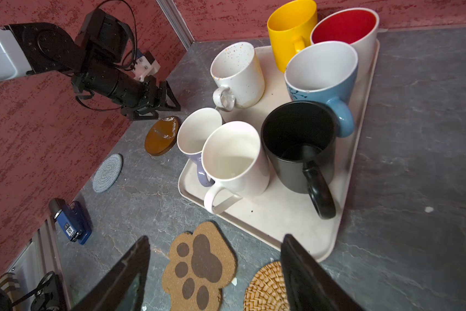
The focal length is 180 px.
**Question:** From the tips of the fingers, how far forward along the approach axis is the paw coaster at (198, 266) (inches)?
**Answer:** The gripper's remaining advance to be level with the paw coaster is 4.3 in.

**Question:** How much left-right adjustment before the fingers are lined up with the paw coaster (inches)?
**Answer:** Measured sideways from the fingers, the position of the paw coaster is 0.7 in left.

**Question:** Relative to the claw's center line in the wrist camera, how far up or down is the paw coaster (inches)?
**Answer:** In the gripper's frame, the paw coaster's up/down displacement from the approach line is 7.8 in down.

